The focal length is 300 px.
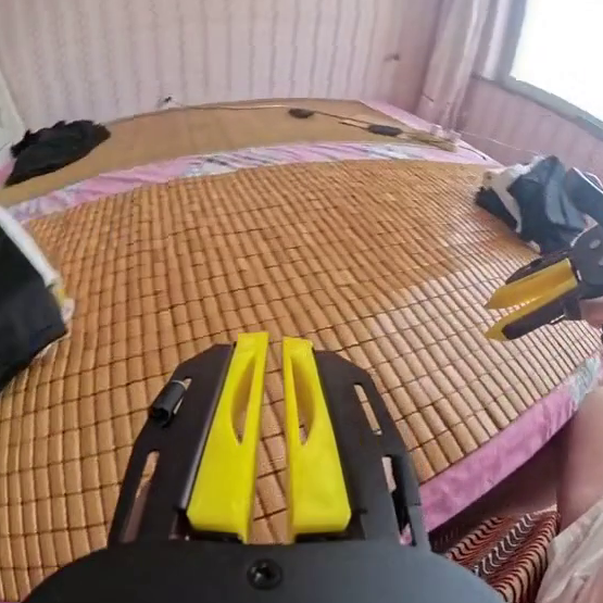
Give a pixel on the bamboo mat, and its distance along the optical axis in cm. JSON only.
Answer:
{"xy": [273, 237], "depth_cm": 59.9}

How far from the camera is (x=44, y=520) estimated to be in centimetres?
20.9

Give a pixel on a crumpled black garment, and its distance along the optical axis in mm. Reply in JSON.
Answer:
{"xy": [61, 145], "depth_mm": 988}

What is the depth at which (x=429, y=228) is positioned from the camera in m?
0.689

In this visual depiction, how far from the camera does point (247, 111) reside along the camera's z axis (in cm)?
140.3

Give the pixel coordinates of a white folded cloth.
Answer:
(25, 237)

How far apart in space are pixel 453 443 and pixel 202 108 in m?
1.859

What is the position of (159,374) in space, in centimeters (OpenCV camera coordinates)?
(-18.5, 9.3, 36.2)

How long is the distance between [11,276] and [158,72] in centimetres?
168.6

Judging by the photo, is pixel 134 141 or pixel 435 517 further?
pixel 134 141

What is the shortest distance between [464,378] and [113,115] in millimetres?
2053

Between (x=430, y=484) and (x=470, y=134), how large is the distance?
87.46 inches

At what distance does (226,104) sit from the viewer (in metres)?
1.532

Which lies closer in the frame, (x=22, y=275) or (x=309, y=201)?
(x=22, y=275)

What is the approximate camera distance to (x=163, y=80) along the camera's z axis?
1.397m

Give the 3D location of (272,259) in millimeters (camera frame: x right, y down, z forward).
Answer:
(-53, -78, 552)

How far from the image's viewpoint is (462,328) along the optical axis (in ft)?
1.545

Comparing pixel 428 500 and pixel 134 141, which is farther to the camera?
pixel 134 141

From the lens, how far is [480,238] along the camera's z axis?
0.690m

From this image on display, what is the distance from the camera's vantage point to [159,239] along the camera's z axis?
0.570m
